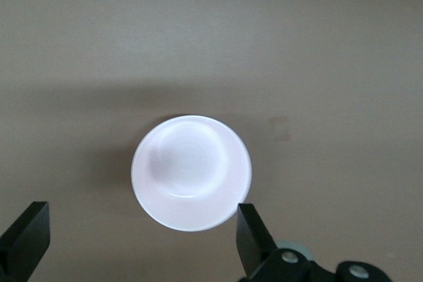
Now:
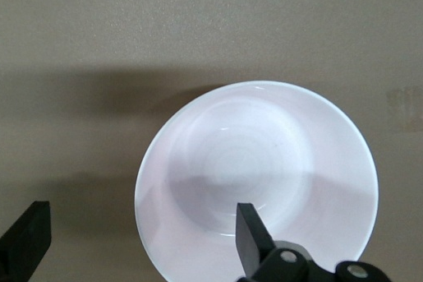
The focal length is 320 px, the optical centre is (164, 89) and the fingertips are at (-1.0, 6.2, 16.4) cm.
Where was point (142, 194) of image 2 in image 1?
[136, 171]
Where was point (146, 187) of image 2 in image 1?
[138, 168]
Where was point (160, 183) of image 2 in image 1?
[144, 165]
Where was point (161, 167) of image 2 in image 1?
[146, 157]
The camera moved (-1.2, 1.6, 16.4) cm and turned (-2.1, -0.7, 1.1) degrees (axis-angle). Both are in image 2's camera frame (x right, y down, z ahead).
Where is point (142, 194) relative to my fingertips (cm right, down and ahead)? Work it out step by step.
Same point in image 1: (136, 171)
Lens distortion: small
Without the rotation = (136, 171) rotated by (2.1, 0.7, -1.1) degrees = (142, 159)
Shift in y = 159 − 194 = -35 px
Pixels from centre = 159 − 89 = 70 px
Depth = (focal length × move down − pixels from centre × move ahead) / shift = (320 × 1.6 − 70 × 16.4) / (-35) = (512 − 1148) / (-35) = -636 / (-35) = 18.2 cm
Right of the camera = (x − centre x) × depth / focal length = (142 − 164) × 18.2 / 320 = -1.3 cm
Down from the camera = (y − centre y) × depth / focal length = (194 − 89) × 18.2 / 320 = 6.0 cm
From the fingertips = (right, down, depth) − fingertips = (-1.3, 6.0, 18.2) − (-1.0, 6.2, 16.4) = (-0.3, -0.2, 1.8) cm
Would closing now pinch that exact spot? no
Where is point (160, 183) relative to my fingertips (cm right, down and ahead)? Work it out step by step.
Same point in image 1: (144, 165)
Lens distortion: small
Without the rotation = (144, 165) rotated by (2.1, 0.7, -1.1) degrees = (149, 153)
Shift in y = 153 − 183 = -30 px
Pixels from centre = 153 − 89 = 64 px
Depth = (focal length × move down − pixels from centre × move ahead) / shift = (320 × 1.6 − 64 × 16.4) / (-30) = (512 − 1049.6) / (-30) = -537.6 / (-30) = 17.9 cm
Right of the camera = (x − centre x) × depth / focal length = (160 − 164) × 17.9 / 320 = -0.2 cm
Down from the camera = (y − centre y) × depth / focal length = (183 − 89) × 17.9 / 320 = 5.3 cm
From the fingertips = (right, down, depth) − fingertips = (-0.2, 5.3, 17.9) − (-1.0, 6.2, 16.4) = (0.8, -0.9, 1.5) cm
Would closing now pinch that exact spot? no
